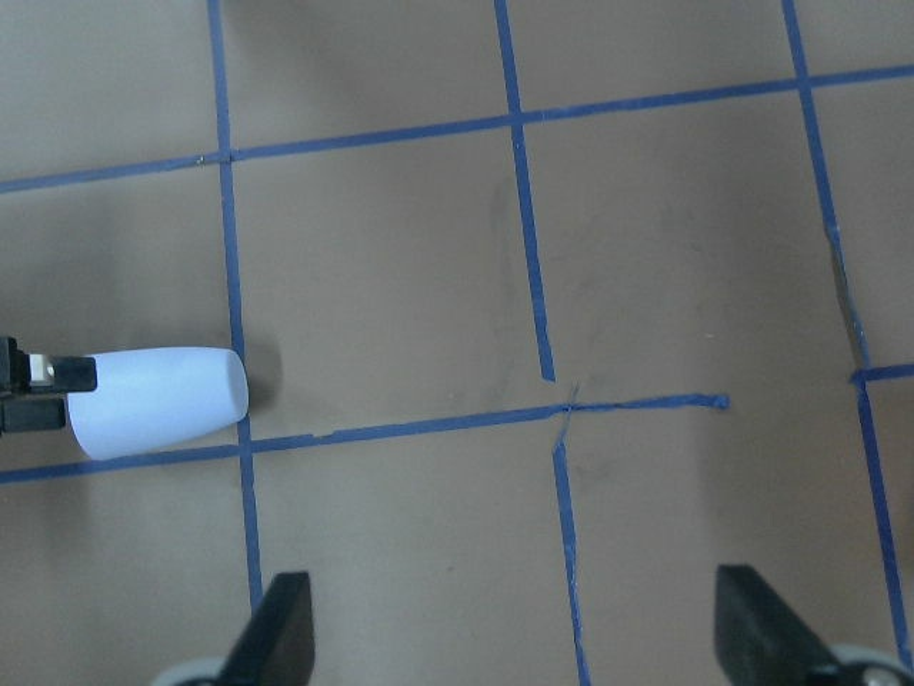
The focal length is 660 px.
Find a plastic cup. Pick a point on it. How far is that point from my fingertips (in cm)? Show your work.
Where the fingertips would meet: pixel (509, 584), depth ~ 16.0 cm
Plastic cup: pixel (157, 399), depth ~ 46.3 cm
Forward = object depth - fingertip depth = 46.3 - 16.0 = 30.3 cm
Right of the fingertips ~ -22.3 cm
Down from the fingertips ~ -2.0 cm
Total distance = sqrt(forward**2 + right**2 + down**2) = sqrt(30.3**2 + (-22.3)**2 + (-2.0)**2) = 37.7 cm
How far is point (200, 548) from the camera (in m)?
0.519
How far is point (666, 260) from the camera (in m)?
0.530
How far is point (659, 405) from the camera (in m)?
0.519
